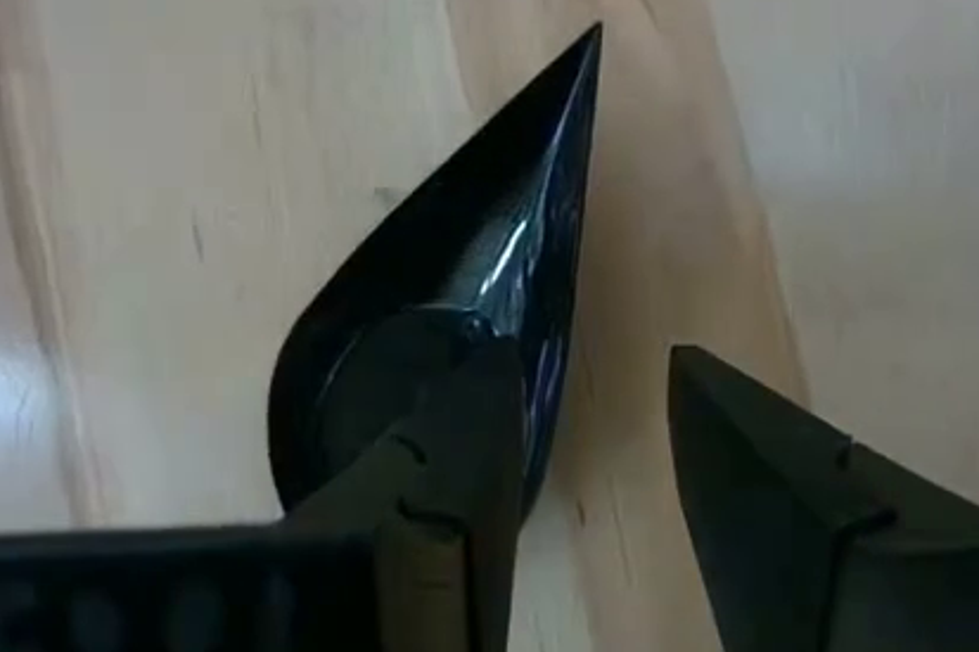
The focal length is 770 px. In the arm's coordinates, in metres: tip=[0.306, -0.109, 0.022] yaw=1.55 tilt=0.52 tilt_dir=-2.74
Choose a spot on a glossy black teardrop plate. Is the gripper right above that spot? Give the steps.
Glossy black teardrop plate: at (456, 280)
Going straight down, the gripper lands at: (624, 368)
Error right in the picture ≈ -0.022 m
Error up in the picture ≈ 0.015 m
Picture right, in the arm's axes = (cos(yaw), sin(yaw)) = (cos(1.55), sin(1.55)) = (0.021, 1.000)
Picture up, in the arm's axes = (-sin(yaw), cos(yaw)) = (-1.000, 0.021)
Move = error right × picture right + error up × picture up = -0.022 × (0.021, 1.000) + 0.015 × (-1.000, 0.021) = (-0.015, -0.022) m
New position = tip + move = (0.306, -0.109) + (-0.015, -0.022) = (0.291, -0.131) m
Length of the move = √((-0.015)² + (-0.022)²) = 0.027 m
Lined up (within 0.02 m)? 0.027 ≥ 0.02, so no
